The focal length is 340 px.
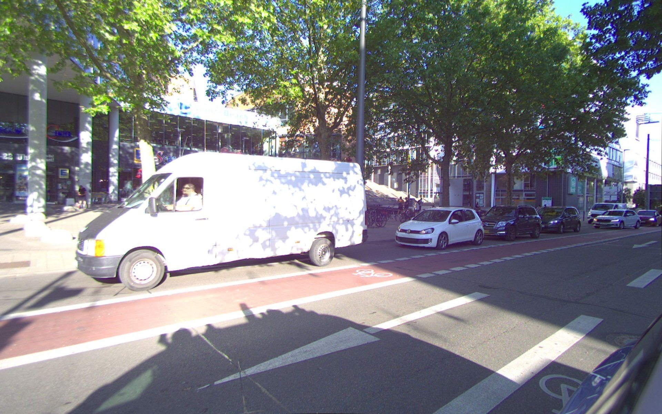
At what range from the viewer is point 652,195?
51679mm

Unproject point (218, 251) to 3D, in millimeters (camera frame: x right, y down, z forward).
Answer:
(-2125, 918, 6696)

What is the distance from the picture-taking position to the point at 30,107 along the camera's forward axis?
64.5 ft

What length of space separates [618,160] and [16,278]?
298 ft

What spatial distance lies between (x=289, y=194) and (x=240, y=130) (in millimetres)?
37888

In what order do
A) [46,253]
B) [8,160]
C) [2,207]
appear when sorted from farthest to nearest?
[8,160] → [2,207] → [46,253]

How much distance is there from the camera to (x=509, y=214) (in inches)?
623

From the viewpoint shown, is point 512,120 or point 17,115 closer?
point 512,120

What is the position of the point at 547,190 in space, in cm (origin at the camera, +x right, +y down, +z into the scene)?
(3456, -189, 5356)

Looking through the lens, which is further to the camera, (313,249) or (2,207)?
(2,207)

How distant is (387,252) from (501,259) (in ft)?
10.5

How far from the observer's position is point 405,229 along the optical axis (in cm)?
1221

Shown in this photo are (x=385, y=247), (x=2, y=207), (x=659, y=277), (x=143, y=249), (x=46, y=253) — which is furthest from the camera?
(x=2, y=207)

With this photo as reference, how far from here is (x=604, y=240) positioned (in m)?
15.1

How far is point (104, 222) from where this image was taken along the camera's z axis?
18.8 feet

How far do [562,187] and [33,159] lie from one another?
203 feet

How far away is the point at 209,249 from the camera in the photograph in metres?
6.60

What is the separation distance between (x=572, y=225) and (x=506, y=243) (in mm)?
11326

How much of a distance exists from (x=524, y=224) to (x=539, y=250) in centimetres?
490

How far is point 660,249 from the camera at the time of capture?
39.8ft

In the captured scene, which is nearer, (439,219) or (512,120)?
(439,219)

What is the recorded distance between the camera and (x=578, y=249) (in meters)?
11.9

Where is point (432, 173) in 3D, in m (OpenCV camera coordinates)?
(22.10, -5.94, 71.73)
